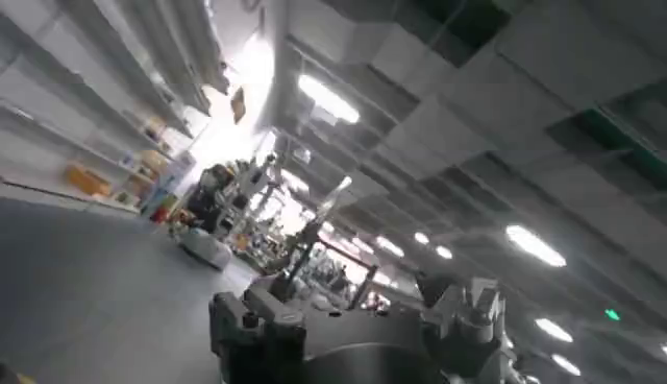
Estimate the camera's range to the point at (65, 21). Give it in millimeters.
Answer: 1932 millimeters
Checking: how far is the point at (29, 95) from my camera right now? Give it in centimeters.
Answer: 204 centimeters
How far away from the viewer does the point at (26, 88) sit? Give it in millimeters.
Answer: 1994 millimeters
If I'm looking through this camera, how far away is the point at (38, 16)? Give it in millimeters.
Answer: 1773 millimeters
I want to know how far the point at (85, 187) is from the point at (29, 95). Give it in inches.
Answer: 41 inches
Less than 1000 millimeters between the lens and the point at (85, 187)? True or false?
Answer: false
